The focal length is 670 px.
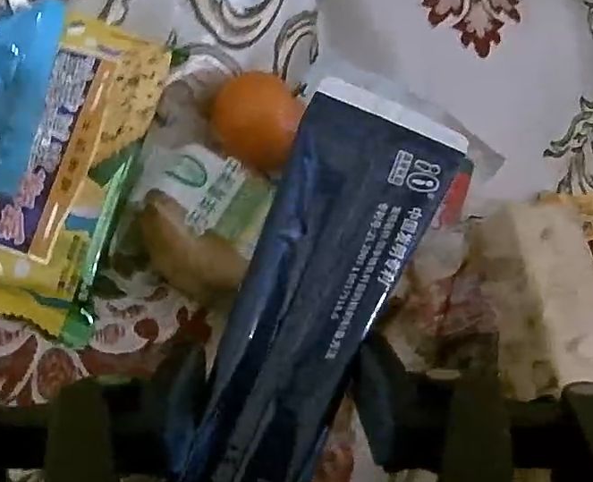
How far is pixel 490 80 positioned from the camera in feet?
0.970

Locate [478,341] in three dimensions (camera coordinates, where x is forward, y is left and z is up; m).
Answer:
(0.218, -0.061, -0.034)

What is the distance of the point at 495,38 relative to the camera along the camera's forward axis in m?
0.295

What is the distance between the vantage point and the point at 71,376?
190mm

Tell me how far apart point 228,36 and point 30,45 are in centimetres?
7.8

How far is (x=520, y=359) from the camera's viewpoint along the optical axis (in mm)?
215

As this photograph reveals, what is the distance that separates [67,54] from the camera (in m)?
0.211

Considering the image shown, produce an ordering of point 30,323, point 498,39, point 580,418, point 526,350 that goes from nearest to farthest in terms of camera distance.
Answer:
point 580,418, point 30,323, point 526,350, point 498,39

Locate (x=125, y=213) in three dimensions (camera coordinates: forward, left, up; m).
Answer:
(0.209, 0.055, 0.009)

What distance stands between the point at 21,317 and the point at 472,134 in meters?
0.188

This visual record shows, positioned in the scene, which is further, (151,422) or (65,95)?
(65,95)

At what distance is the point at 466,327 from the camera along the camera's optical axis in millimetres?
220

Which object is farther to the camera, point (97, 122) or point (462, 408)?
point (97, 122)

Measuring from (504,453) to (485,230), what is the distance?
16.7cm

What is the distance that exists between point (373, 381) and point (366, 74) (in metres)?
0.186

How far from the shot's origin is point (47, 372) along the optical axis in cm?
18.8

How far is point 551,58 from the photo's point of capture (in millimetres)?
309

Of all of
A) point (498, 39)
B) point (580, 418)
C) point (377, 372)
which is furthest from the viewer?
point (498, 39)

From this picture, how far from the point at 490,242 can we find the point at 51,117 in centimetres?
16.1

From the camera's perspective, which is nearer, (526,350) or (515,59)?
(526,350)

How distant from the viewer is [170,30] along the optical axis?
0.234m

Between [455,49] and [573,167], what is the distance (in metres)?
0.083

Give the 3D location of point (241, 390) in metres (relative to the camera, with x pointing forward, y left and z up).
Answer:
(0.134, 0.011, -0.031)
